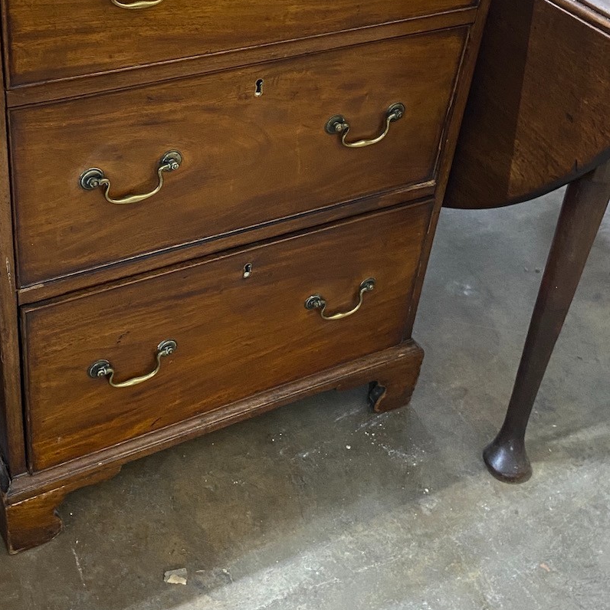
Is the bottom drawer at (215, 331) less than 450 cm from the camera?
Yes

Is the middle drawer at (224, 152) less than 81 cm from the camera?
No

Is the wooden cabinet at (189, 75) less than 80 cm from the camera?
No

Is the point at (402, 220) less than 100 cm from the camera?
No

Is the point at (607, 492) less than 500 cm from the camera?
Yes

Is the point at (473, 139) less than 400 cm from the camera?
Yes

